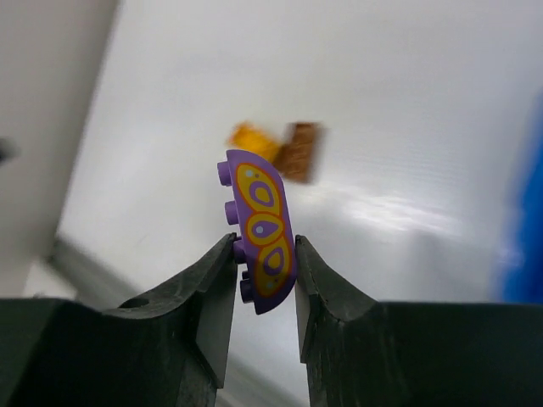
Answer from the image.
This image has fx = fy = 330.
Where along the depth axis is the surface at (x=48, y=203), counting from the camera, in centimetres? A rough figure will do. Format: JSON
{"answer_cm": 68}

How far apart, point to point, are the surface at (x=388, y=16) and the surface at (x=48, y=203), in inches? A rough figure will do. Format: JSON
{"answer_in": 28}

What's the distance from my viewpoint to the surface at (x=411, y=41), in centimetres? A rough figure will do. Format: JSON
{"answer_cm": 31}

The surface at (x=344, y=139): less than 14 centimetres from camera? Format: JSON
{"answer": false}

